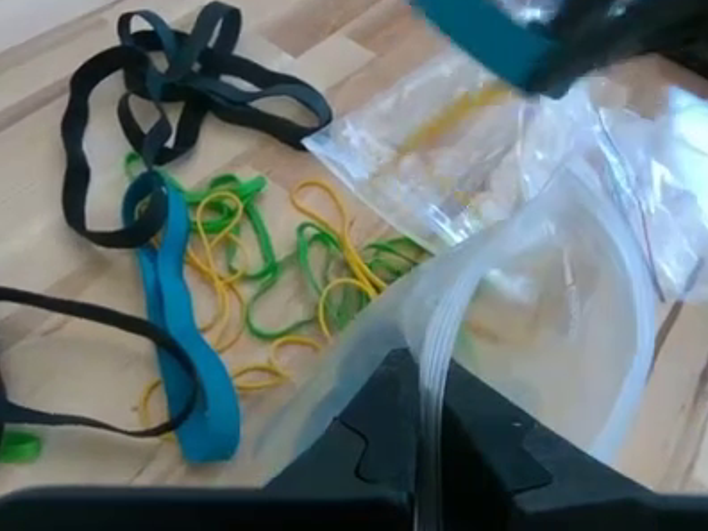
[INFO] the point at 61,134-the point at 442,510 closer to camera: the point at 442,510
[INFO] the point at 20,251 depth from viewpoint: 11.9 inches
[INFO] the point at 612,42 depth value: 8.0 inches
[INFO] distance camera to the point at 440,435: 3.2 inches
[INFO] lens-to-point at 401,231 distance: 14.4 inches
